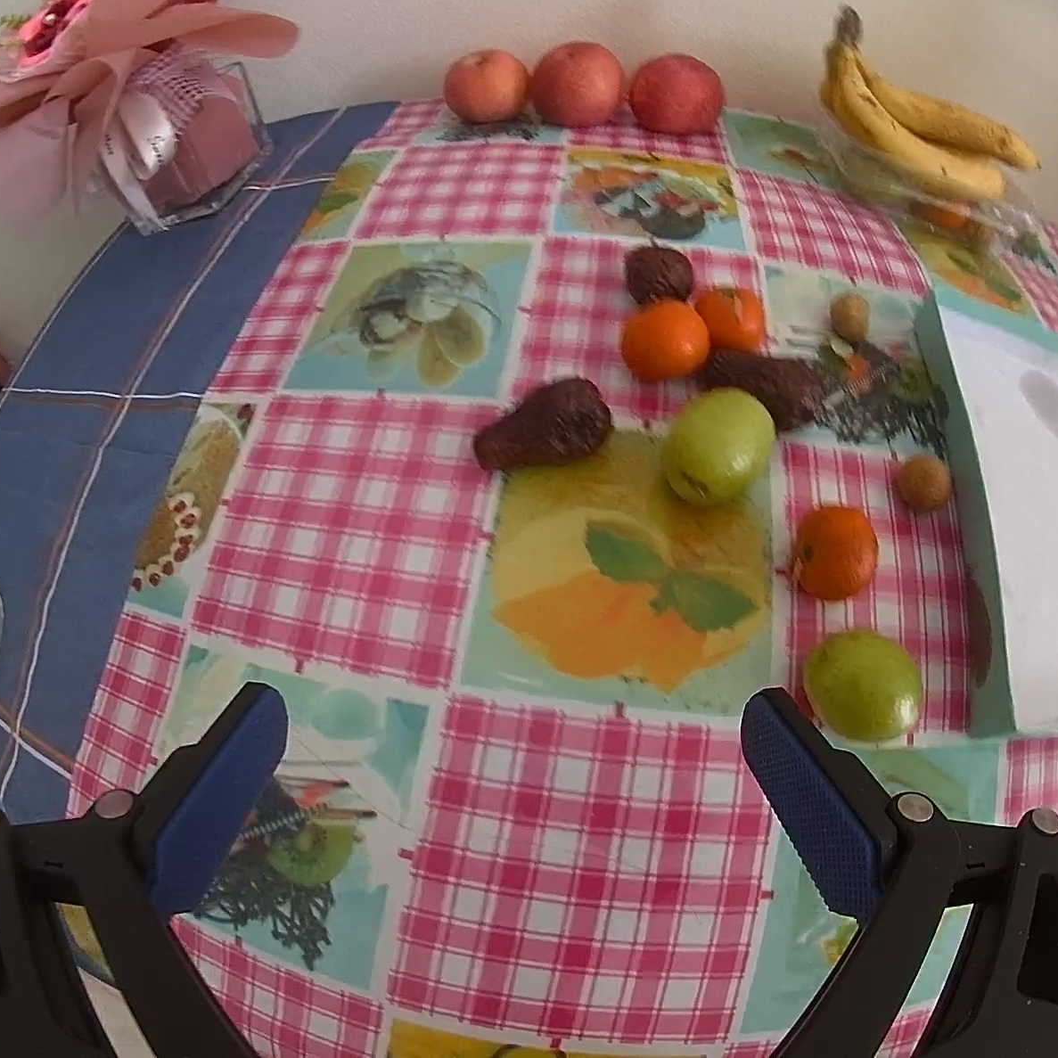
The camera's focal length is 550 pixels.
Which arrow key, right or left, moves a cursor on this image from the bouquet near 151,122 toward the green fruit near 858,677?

right

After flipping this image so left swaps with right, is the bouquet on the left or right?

right

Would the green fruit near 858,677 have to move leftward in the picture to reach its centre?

yes

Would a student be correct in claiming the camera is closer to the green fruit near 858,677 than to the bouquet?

yes

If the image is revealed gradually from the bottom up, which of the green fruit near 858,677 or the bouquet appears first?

the green fruit

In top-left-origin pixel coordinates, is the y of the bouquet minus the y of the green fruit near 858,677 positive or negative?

negative

